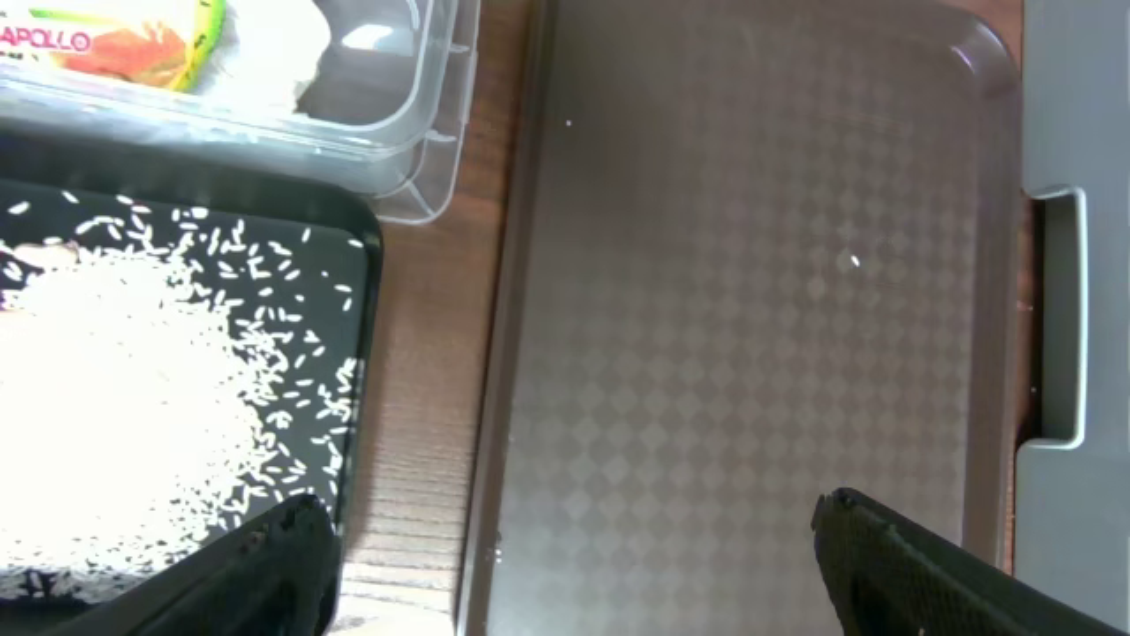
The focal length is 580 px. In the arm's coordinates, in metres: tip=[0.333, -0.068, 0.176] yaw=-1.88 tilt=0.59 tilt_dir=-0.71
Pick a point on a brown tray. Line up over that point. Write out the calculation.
Brown tray: pixel (751, 354)
Where the gripper would land: (468, 421)
Gap right in the image ≈ 0.149 m
Gap up in the image ≈ 0.034 m
Image right, in the arm's axes = (cos(yaw), sin(yaw)) = (cos(-1.88), sin(-1.88)) = (-0.304, -0.953)
Image up, in the arm's axes = (-sin(yaw), cos(yaw)) = (0.953, -0.304)
Move = gap right × image right + gap up × image up = 0.149 × (-0.304, -0.953) + 0.034 × (0.953, -0.304) = (-0.013, -0.152) m
Goal = tip + move = (0.333, -0.068) + (-0.013, -0.152) = (0.320, -0.220) m
Distance to move = √((-0.013)² + (-0.152)²) = 0.153 m
Lined up to begin with (within 0.02 m)? 0.153 ≥ 0.02, so no
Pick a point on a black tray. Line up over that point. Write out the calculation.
Black tray: pixel (279, 205)
Where the gripper would land: (468, 421)
Gap right in the image ≈ -0.085 m
Gap up in the image ≈ 0.096 m
Image right, in the arm's axes = (cos(yaw), sin(yaw)) = (cos(-1.88), sin(-1.88)) = (-0.304, -0.953)
Image up, in the arm's axes = (-sin(yaw), cos(yaw)) = (0.953, -0.304)
Move = gap right × image right + gap up × image up = -0.085 × (-0.304, -0.953) + 0.096 × (0.953, -0.304) = (0.117, 0.052) m
Goal = tip + move = (0.333, -0.068) + (0.117, 0.052) = (0.450, -0.016) m
Distance to move = √(0.117² + 0.052²) = 0.128 m
Lined up to begin with (within 0.02 m)? 0.128 ≥ 0.02, so no
